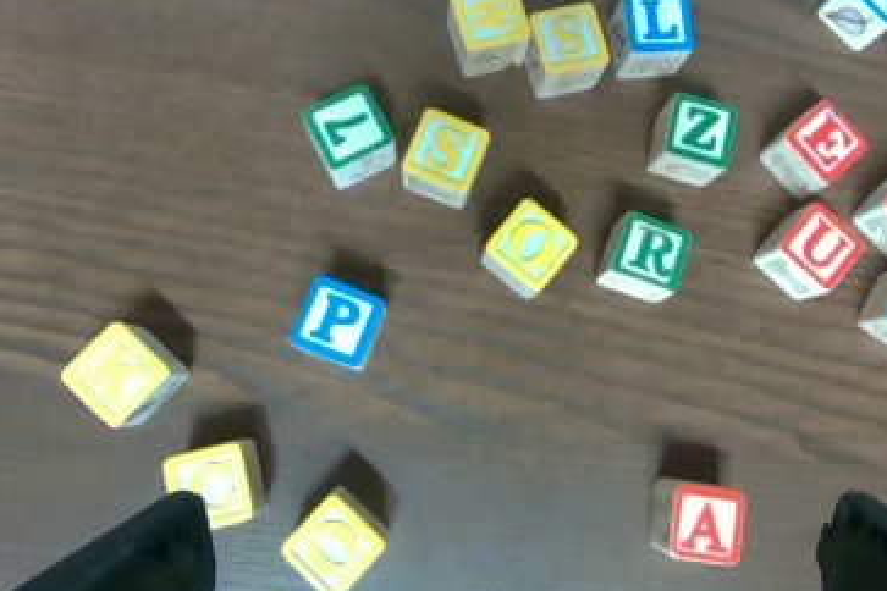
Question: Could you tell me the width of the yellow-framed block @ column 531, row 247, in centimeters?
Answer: ~3.0cm

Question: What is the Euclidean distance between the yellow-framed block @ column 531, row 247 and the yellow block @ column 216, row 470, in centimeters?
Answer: ~15.3cm

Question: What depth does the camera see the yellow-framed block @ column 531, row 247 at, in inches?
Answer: ~13.2in

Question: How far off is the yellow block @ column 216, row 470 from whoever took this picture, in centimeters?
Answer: ~30.5cm

